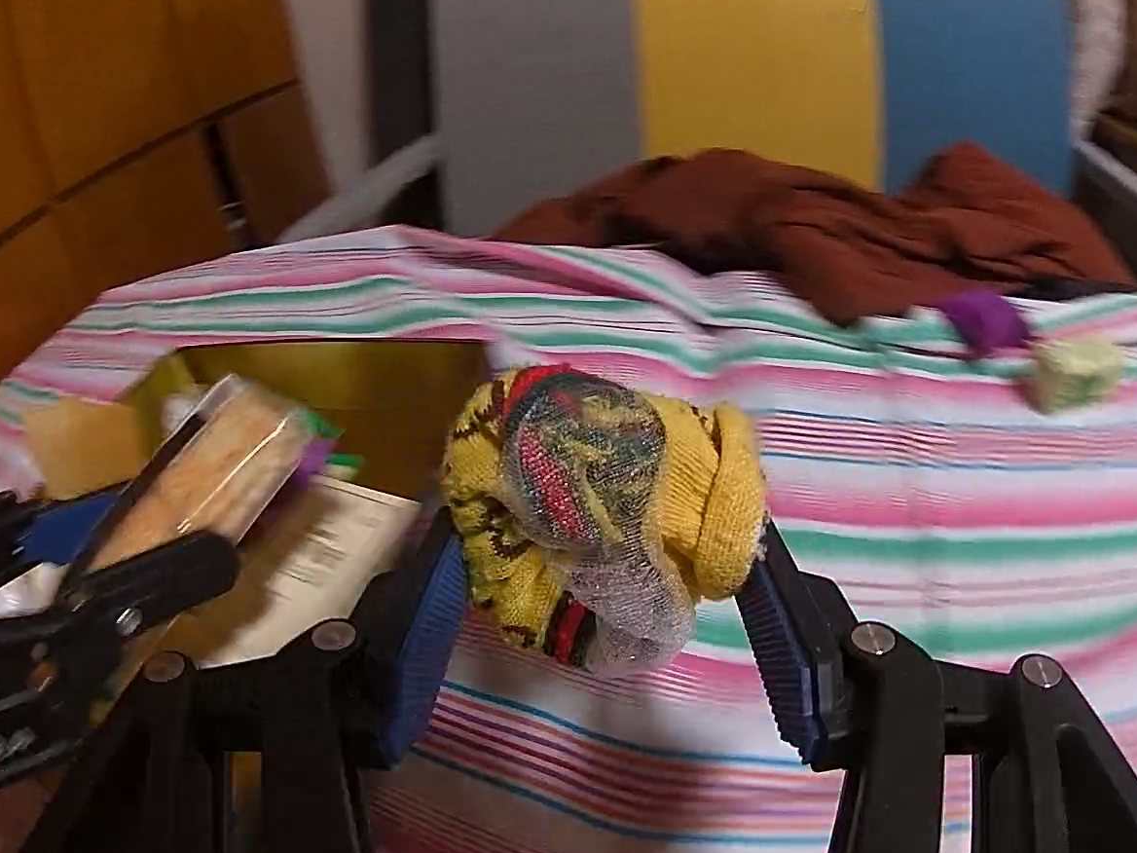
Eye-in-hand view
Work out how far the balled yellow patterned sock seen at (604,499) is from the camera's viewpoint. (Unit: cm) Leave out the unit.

9.6

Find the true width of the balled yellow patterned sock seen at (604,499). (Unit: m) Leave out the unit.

0.056

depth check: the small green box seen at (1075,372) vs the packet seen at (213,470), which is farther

small green box

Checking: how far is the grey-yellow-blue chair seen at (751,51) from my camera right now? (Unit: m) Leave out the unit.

0.814

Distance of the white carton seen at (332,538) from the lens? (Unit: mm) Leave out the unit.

195

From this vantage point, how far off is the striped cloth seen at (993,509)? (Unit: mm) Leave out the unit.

228

